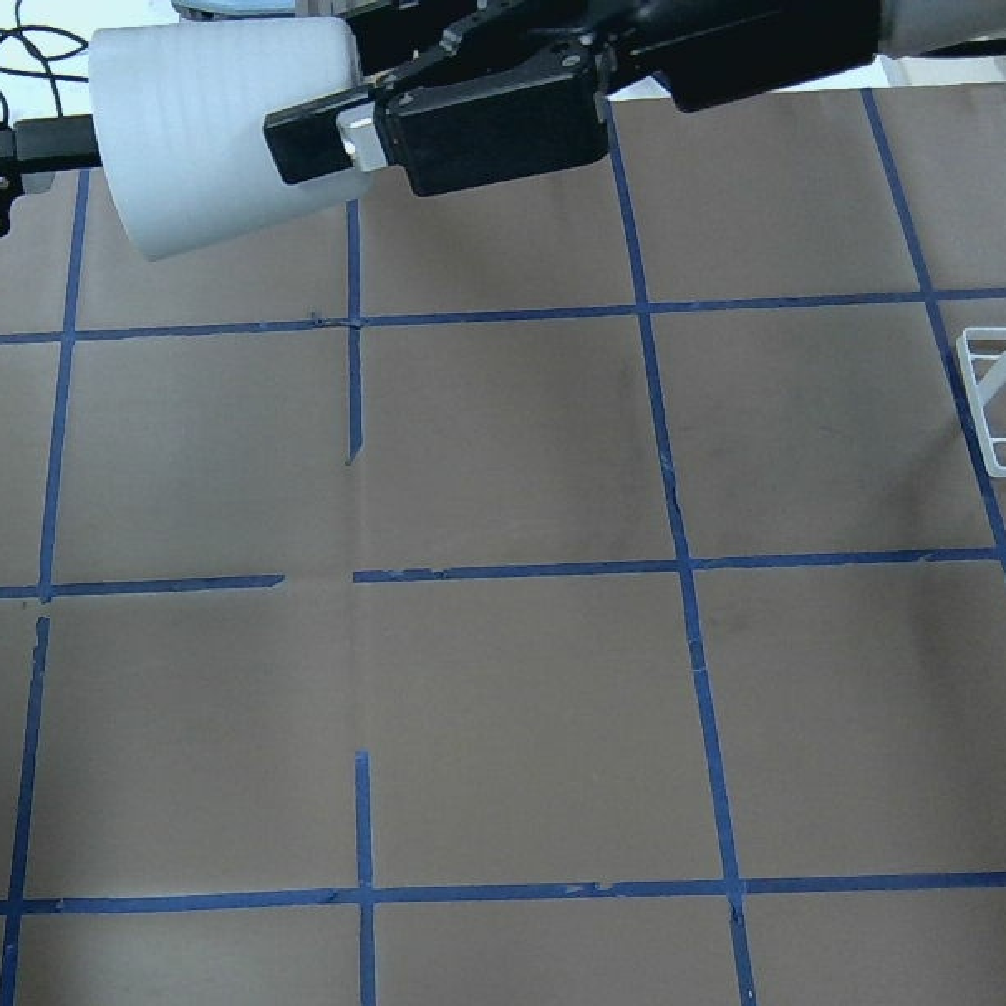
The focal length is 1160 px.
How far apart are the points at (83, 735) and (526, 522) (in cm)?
37.1
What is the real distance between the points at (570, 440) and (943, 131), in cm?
47.2
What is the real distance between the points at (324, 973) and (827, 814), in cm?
36.1
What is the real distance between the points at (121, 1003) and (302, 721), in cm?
22.6
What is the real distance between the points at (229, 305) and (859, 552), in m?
0.545
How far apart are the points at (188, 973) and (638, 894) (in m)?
0.305
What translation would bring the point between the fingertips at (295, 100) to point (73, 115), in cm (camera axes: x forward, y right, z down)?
-3.1, -6.9, 1.8
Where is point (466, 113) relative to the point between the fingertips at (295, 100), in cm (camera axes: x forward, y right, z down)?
-7.2, 5.0, 3.4
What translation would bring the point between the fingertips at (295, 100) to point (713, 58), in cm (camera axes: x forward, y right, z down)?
-6.4, 12.2, 1.6
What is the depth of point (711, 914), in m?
0.769
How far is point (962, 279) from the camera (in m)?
0.960
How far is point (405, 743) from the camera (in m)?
0.830
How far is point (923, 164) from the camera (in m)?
1.016
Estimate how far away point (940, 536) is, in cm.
86.9
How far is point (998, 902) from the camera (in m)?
0.762
